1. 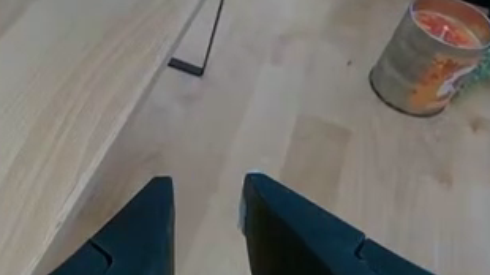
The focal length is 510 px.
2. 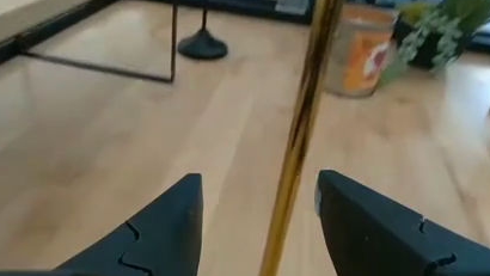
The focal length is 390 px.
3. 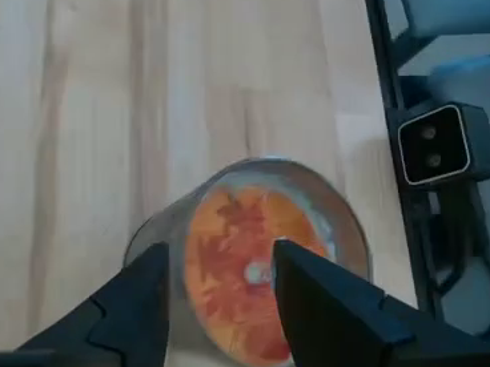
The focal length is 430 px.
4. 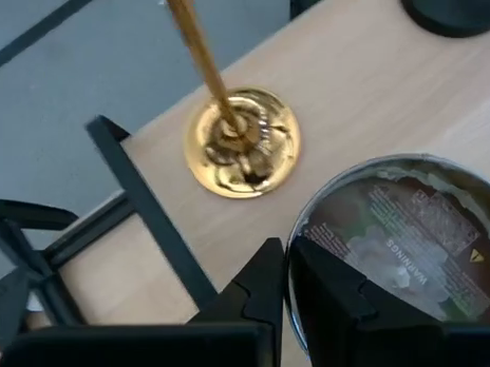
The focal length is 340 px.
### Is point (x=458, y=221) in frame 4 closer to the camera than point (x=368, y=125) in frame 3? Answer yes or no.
Yes.

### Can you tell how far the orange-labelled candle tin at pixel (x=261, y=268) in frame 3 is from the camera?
About 14.9 cm.

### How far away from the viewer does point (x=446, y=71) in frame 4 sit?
About 19.3 cm.

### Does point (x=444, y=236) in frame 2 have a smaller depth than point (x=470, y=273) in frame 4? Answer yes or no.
Yes.

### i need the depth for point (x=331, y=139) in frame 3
About 29.1 cm.

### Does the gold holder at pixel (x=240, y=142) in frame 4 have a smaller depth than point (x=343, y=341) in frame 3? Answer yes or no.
No.

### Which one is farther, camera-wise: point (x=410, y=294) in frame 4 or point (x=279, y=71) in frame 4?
Point (x=279, y=71) in frame 4.

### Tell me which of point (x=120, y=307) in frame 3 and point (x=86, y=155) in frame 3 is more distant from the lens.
Point (x=86, y=155) in frame 3.

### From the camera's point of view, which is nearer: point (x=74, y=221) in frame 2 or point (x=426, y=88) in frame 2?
Point (x=74, y=221) in frame 2.

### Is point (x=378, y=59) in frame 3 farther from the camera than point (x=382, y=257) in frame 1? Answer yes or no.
Yes.

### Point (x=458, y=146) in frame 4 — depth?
About 18.5 cm.

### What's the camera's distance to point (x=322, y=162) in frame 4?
About 19.4 cm.

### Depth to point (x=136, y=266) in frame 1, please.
About 6.7 cm.

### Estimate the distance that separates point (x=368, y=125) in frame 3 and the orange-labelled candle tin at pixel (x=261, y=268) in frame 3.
About 19.1 cm.

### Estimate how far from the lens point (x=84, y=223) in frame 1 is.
About 37.1 cm.

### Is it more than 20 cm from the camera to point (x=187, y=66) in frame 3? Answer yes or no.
Yes.

